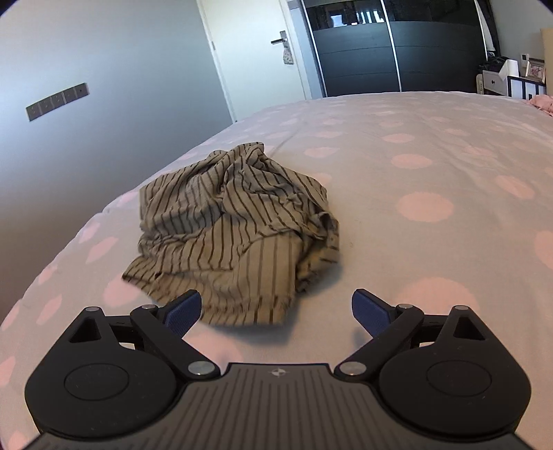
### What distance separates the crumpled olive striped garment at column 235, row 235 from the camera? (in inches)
9.8 inches.

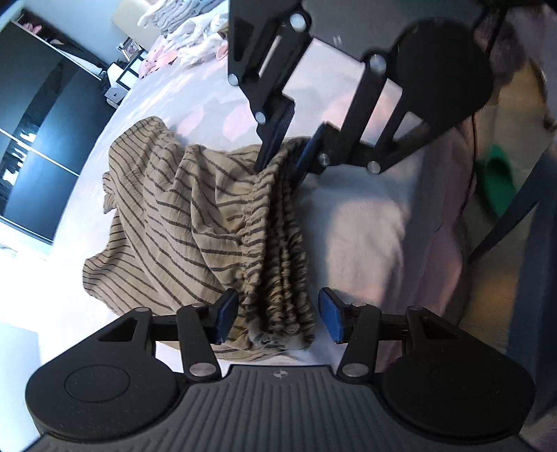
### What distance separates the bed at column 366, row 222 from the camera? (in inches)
6.4 inches.

